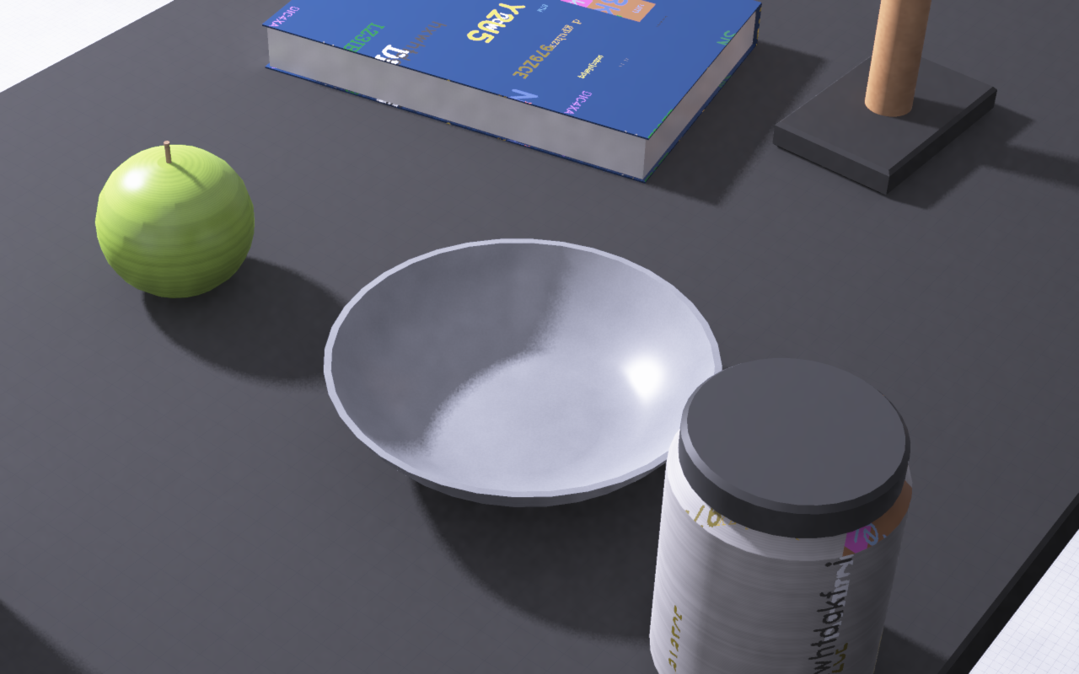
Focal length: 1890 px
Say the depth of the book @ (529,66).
38.0 inches

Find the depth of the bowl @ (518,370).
32.2 inches

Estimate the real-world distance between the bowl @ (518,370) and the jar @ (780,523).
9.2 inches

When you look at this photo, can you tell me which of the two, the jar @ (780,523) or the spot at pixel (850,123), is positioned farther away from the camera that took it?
the spot at pixel (850,123)

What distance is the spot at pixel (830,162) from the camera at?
37.2 inches

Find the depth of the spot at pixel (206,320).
33.3 inches

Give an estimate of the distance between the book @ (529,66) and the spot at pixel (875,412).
15.2 inches

